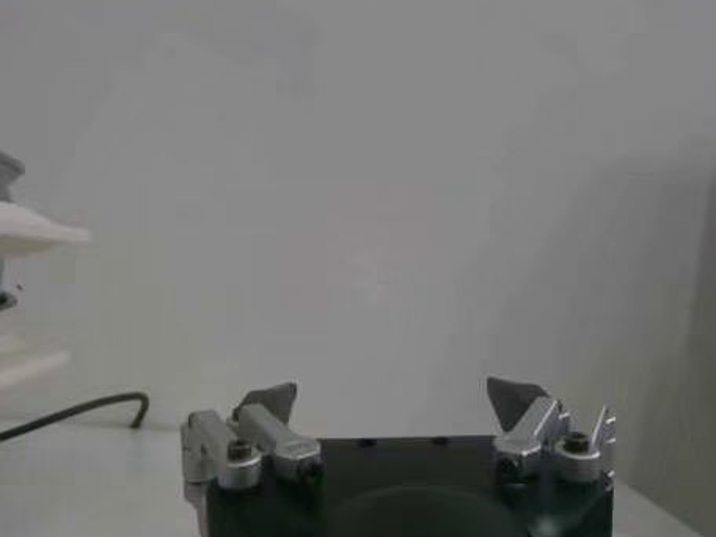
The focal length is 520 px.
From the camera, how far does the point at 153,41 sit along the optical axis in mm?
521

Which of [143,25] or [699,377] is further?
[699,377]

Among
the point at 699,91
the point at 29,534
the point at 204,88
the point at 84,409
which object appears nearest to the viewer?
the point at 29,534

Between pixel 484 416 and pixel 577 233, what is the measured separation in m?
0.24

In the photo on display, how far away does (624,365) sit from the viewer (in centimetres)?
59.7

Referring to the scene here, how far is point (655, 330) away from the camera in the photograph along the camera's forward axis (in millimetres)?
602

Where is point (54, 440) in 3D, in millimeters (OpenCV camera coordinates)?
(-276, 157, 476)

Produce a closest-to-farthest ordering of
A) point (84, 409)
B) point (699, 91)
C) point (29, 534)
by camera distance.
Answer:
point (29, 534) < point (84, 409) < point (699, 91)

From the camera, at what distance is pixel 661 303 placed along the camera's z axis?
0.60 metres

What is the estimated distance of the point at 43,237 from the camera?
0.22 metres

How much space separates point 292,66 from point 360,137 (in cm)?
9.9

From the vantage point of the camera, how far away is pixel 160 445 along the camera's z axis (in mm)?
494

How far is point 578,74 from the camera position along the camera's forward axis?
1.910ft

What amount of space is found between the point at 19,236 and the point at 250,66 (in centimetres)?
38.2

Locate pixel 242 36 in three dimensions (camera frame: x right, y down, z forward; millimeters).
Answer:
(-116, -233, 531)

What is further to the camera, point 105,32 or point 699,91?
point 699,91

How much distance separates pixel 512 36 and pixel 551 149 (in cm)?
13.1

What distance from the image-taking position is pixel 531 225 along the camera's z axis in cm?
57.9

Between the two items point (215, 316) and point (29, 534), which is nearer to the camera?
point (29, 534)

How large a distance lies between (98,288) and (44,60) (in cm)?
22.3

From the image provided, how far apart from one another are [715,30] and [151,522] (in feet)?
2.54

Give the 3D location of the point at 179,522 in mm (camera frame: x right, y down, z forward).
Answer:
(-124, 177, 360)

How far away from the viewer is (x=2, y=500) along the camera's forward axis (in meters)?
0.36
